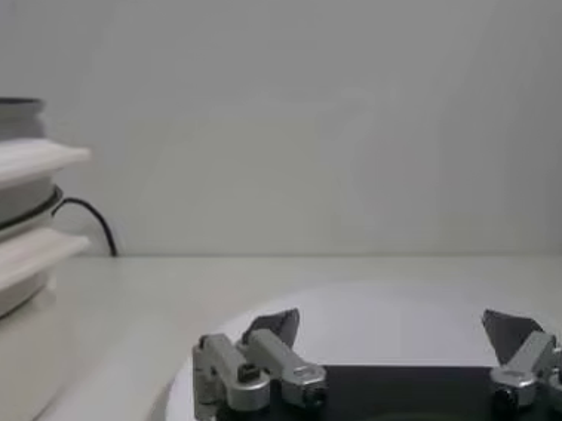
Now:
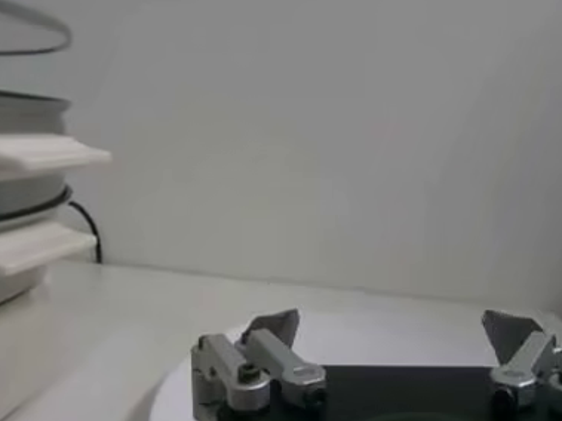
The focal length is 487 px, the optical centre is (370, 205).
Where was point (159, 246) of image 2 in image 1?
[169, 234]
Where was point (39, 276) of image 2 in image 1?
[41, 282]
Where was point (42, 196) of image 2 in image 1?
[28, 203]
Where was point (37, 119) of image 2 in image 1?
[11, 124]
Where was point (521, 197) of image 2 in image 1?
[531, 141]
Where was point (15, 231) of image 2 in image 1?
[3, 244]
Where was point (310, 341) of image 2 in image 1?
[327, 314]
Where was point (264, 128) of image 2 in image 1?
[257, 101]
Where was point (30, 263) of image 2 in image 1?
[21, 274]
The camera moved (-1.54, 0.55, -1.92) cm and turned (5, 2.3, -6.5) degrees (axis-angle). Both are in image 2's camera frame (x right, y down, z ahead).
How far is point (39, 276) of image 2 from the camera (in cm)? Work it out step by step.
Match in image 1: (41, 282)
Lens distortion: small
Corrected for the turn = (41, 282) rotated by (-5, -2.3, 6.5) degrees = (-3, 288)
Disparity in x = -3 − 39 = -42 px
Pixels from centre = -3 − 370 = -373 px
Depth = (focal length × move right − pixels from centre × move ahead) ÷ disparity = (487 × (-1.54) − (-373) × (-1.92)) ÷ (-42) = (-749.98 − 716.16) ÷ (-42) = -1466.14 ÷ (-42) = 34.9 cm
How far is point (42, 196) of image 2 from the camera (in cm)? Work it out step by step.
Match in image 1: (28, 203)
Lens distortion: small
Corrected for the turn = (28, 203) rotated by (-5, -2.3, 6.5) degrees = (-2, 205)
Disparity in x = -2 − 42 = -44 px
Pixels from centre = -2 − 370 = -372 px
Depth = (focal length × move right − pixels from centre × move ahead) ÷ disparity = (487 × (-1.54) − (-372) × (-1.92)) ÷ (-44) = (-749.98 − 714.24) ÷ (-44) = -1464.22 ÷ (-44) = 33.3 cm
